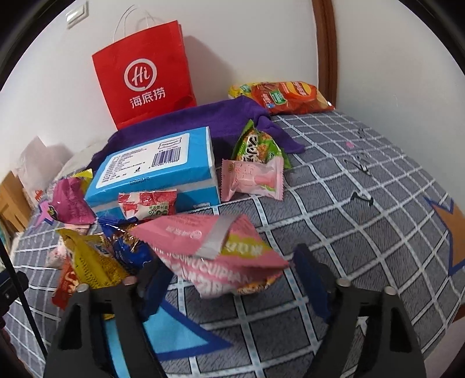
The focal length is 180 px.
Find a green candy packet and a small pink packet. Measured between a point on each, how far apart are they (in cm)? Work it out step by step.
Green candy packet: pixel (255, 146), depth ≈ 20.1 cm
Small pink packet: pixel (249, 177), depth ≈ 18.8 cm
Gap across the image ≈ 3.9 cm
Depth gap = 20.1 - 18.8 = 1.3 cm
Distance = √(gap across the image² + depth gap²) = √(3.9² + 1.3²) = 4.1 cm
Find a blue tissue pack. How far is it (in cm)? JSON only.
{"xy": [180, 160], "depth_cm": 16.1}
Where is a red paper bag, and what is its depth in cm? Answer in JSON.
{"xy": [142, 71], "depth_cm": 29.8}
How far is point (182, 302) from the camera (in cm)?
11.7
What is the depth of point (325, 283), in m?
0.069
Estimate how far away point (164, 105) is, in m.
0.375
